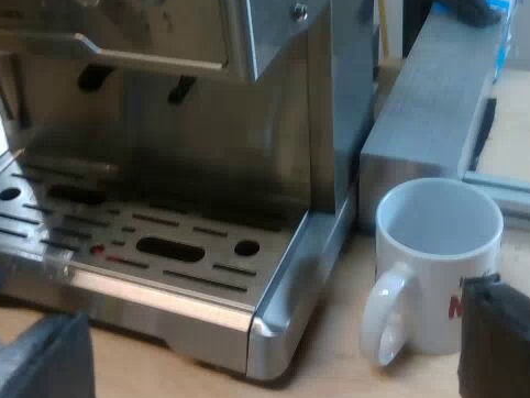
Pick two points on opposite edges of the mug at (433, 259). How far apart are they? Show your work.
Real span ≈ 12.2 cm
Edge pixels: (421, 351), (445, 179)
Apparent span = √((445 - 421)² + (351 - 179)²) = 174 px
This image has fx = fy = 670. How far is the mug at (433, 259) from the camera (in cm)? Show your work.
Distance from the camera = focal length · real span / apparent span = 670 · 12.2 / 174 = 47.0 cm
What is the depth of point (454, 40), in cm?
66.7
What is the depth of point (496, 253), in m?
0.436
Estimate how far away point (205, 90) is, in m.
0.500
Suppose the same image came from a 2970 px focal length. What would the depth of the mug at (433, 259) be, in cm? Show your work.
Distance from the camera = focal length · real span / apparent span = 2970 · 12.2 / 174 = 208.2 cm
